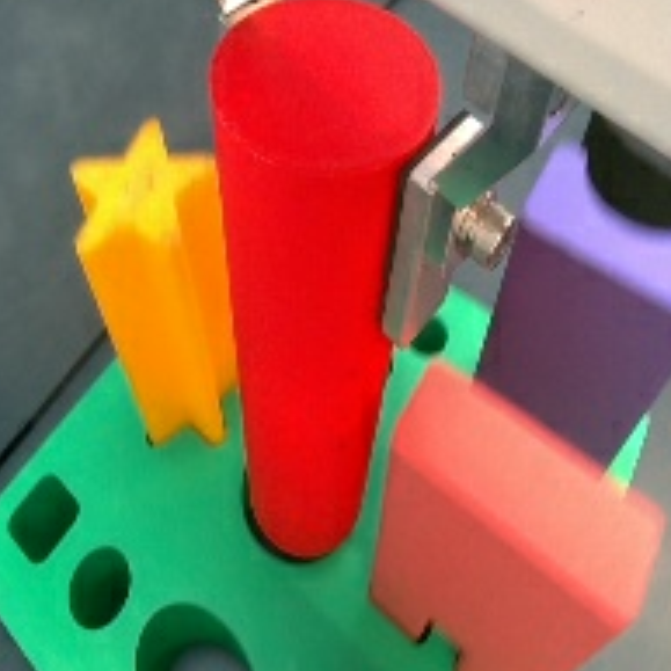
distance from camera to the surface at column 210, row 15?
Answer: Approx. 39.6cm.
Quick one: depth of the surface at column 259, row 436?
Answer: Approx. 18.4cm.
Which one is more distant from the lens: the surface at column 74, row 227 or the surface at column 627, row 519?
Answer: The surface at column 74, row 227.
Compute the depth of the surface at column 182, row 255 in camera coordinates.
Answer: Approx. 18.5cm.
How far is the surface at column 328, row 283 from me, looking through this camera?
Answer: Approx. 12.7cm.
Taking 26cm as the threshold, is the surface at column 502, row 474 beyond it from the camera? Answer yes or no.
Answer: No.
